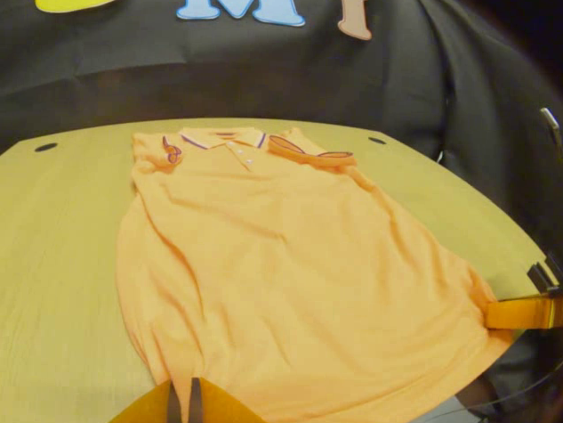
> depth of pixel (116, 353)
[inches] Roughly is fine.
5 in
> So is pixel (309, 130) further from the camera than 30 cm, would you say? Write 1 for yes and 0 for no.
1
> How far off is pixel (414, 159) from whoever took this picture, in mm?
707 mm
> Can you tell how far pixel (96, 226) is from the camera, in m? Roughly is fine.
0.25 m
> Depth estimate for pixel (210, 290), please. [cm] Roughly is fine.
20 cm
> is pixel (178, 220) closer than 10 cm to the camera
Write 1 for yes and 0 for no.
0
